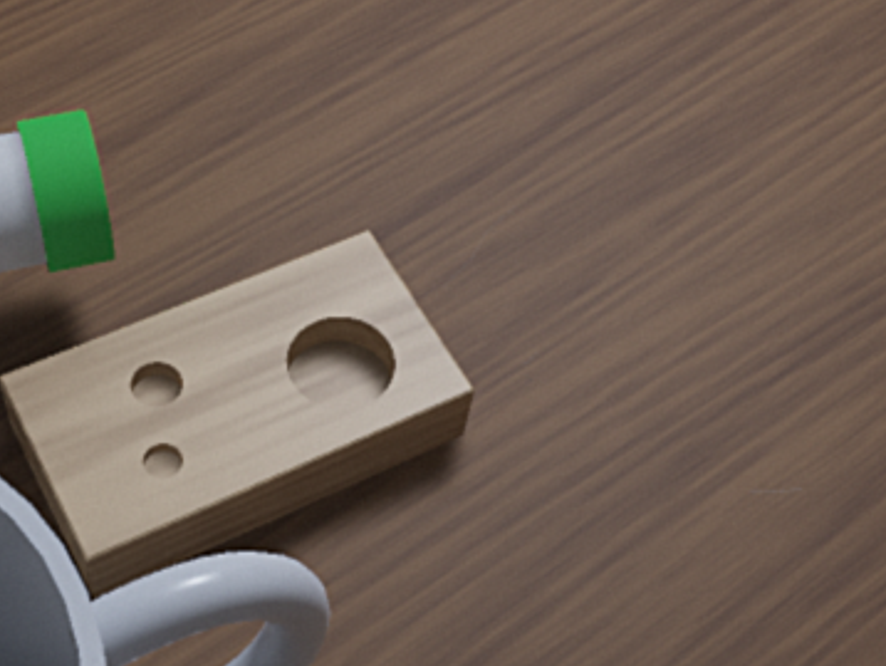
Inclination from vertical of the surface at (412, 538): 90°
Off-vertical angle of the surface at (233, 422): 90°
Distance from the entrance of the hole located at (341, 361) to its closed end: 1 cm
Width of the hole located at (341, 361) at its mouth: 2 cm
